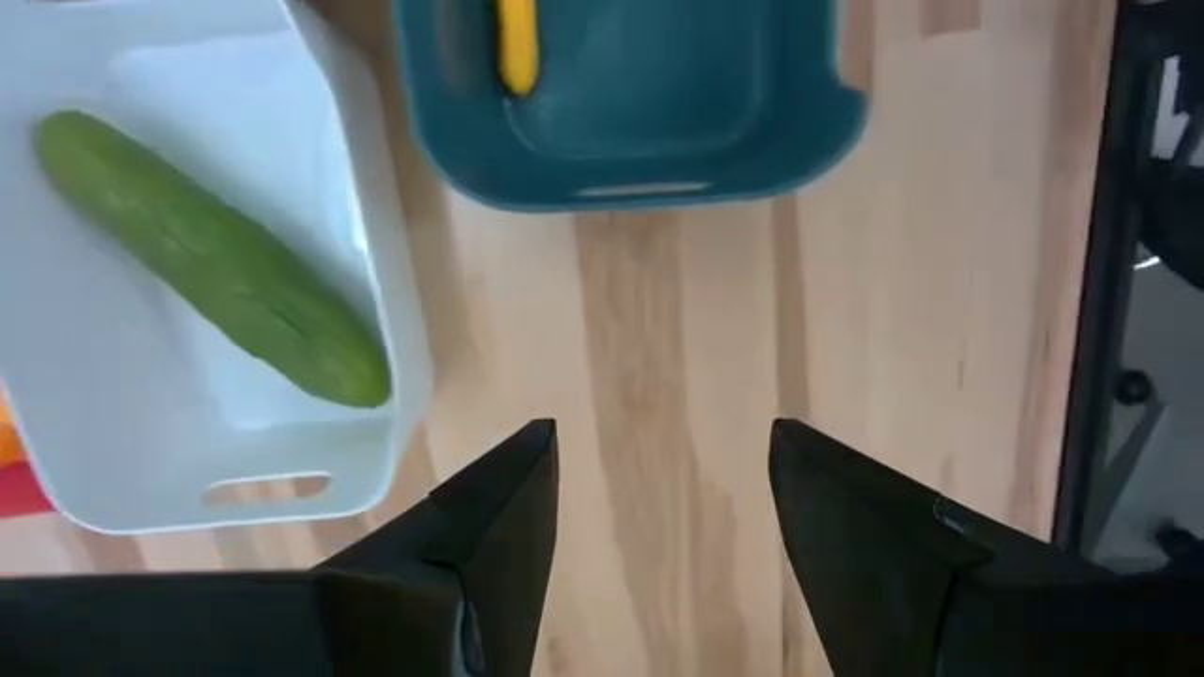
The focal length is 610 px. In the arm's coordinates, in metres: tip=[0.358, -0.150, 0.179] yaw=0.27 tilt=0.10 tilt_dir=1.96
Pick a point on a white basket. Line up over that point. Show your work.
White basket: pixel (179, 461)
Going straight down, the gripper lands at: (636, 292)
Error right in the image: about -0.210 m
Error up in the image: about -0.073 m
Image right, in the arm's axes = (cos(yaw), sin(yaw)) = (cos(0.27), sin(0.27)) = (0.964, 0.267)
Image up, in the arm's axes = (-sin(yaw), cos(yaw)) = (-0.267, 0.964)
Move = error right * image right + error up * image up = -0.210 * (0.964, 0.267) + (-0.073) * (-0.267, 0.964) = (-0.183, -0.126) m
Goal = tip + move = (0.358, -0.150) + (-0.183, -0.126) = (0.175, -0.276) m
Length of the move = sqrt((-0.183)^2 + (-0.126)^2) = 0.222 m
Already lined up (within 0.02 m)? 0.222 >= 0.02, so no
